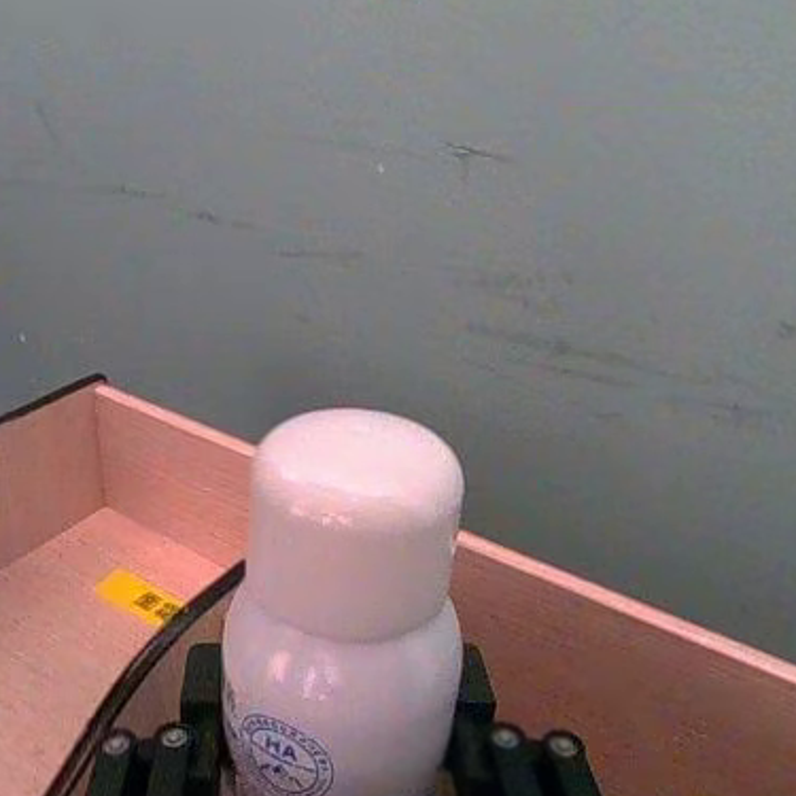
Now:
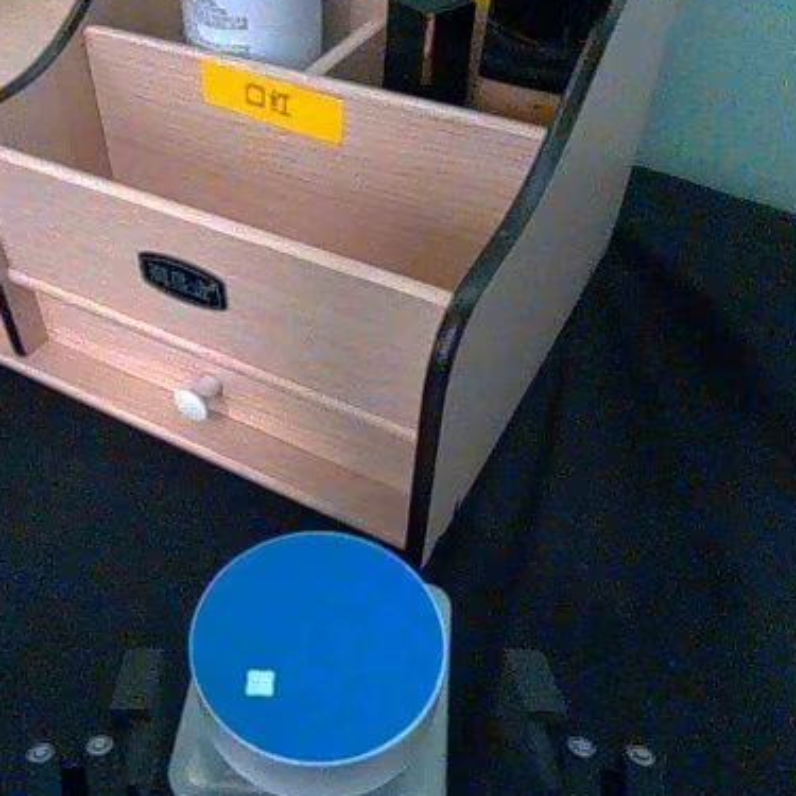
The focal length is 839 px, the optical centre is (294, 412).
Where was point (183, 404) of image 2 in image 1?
out of view
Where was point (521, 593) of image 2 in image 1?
out of view
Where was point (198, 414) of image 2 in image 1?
out of view
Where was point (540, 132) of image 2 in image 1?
out of view
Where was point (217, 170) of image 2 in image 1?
out of view
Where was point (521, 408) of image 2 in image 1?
out of view
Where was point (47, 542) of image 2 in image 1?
out of view
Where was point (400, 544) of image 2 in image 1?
out of view
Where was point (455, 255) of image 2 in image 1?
out of view
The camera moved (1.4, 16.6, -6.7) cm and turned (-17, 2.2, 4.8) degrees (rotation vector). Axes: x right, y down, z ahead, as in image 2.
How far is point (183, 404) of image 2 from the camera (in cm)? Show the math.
In image 1: out of view, so can't triangulate
Depth by eye: about 27.0 cm
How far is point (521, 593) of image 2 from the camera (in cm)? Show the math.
In image 1: out of view, so can't triangulate
Depth by eye: about 24.1 cm
